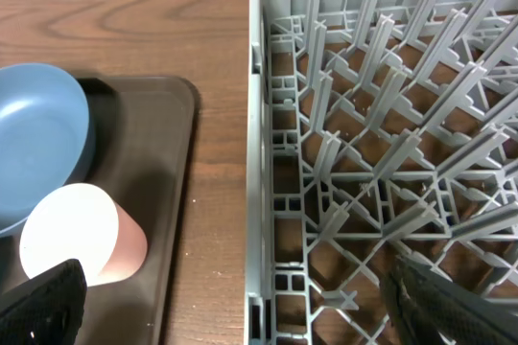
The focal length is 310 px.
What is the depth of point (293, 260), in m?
0.270
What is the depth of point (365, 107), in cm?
32.0
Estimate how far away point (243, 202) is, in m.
0.305
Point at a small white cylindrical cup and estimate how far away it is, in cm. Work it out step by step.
Position in the image: (80, 228)
Edge pixels: (24, 226), (146, 242)
Size in pixels = √((146 − 24)² + (242 − 226)²) = 123 px
Physical size ≈ 9.7 cm
Distance from the camera = focal length × physical size ÷ size in pixels = 310 × 9.7 ÷ 123 = 24.4 cm
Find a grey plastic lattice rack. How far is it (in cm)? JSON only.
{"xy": [392, 126], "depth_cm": 31.0}
